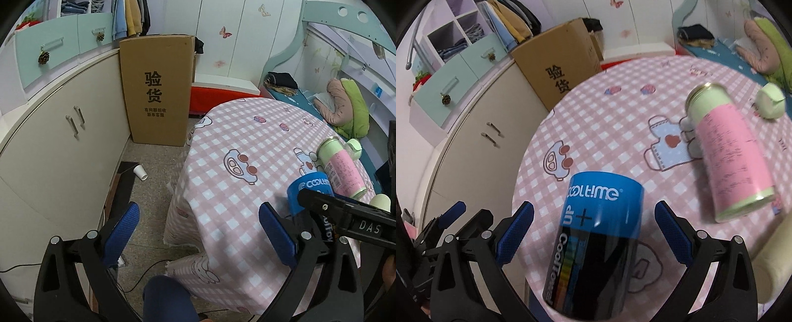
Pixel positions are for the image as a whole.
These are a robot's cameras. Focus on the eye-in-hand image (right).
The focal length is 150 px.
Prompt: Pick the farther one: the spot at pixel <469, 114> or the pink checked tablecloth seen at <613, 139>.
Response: Ranking the spot at pixel <469, 114> and the pink checked tablecloth seen at <613, 139> by depth, the farther comes out as the spot at pixel <469, 114>.

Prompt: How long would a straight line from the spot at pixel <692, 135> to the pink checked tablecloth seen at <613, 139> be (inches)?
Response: Measured in 3D, the distance from the spot at pixel <692, 135> to the pink checked tablecloth seen at <613, 139> is 4.2 in.

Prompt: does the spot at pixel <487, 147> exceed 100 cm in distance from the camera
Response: nope

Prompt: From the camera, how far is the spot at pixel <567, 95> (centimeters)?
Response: From the lens, the spot at pixel <567, 95> is about 30.8 cm away.

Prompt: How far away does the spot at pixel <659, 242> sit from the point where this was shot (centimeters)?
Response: The z-distance from the camera to the spot at pixel <659, 242> is 11.9 cm.

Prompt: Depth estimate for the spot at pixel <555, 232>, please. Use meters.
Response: The spot at pixel <555, 232> sits 0.158 m from the camera.

